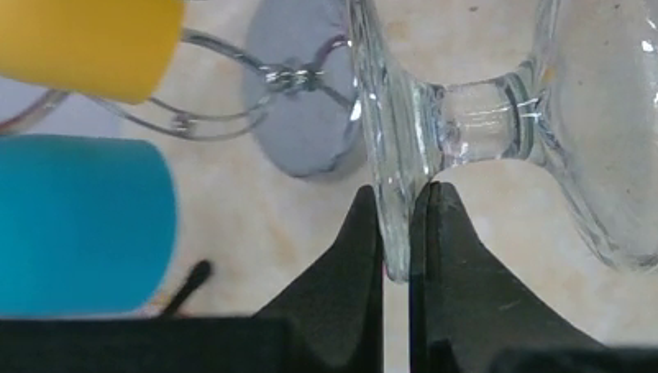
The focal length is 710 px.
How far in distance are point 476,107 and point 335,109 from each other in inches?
14.59

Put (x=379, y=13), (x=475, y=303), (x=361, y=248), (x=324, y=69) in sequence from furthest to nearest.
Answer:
(x=324, y=69) → (x=379, y=13) → (x=361, y=248) → (x=475, y=303)

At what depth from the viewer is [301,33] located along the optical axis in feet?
1.629

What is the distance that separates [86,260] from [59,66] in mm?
81

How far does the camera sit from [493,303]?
0.086 m

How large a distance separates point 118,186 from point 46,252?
0.129 feet

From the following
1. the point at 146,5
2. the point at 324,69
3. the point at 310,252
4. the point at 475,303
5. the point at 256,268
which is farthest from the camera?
the point at 256,268

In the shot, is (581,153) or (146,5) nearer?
(581,153)

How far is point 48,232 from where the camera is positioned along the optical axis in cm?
29.8

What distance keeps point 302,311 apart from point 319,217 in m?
0.441

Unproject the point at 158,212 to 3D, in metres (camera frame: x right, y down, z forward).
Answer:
(-0.074, 0.011, 0.325)

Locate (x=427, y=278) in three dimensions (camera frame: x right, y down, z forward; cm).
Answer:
(1.4, 1.2, 9.7)

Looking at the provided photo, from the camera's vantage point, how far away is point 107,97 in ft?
1.010

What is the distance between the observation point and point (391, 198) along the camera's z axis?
129 millimetres

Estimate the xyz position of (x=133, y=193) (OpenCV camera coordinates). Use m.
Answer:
(-0.083, 0.002, 0.321)

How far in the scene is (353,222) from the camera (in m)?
0.123

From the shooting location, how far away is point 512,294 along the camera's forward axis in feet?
0.293

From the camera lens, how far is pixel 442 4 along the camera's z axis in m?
0.410

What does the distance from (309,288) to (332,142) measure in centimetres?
40.7

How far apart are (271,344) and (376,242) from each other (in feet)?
0.253

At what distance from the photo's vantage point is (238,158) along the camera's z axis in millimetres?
603

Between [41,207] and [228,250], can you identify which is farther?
[228,250]

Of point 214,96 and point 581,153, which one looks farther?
point 214,96
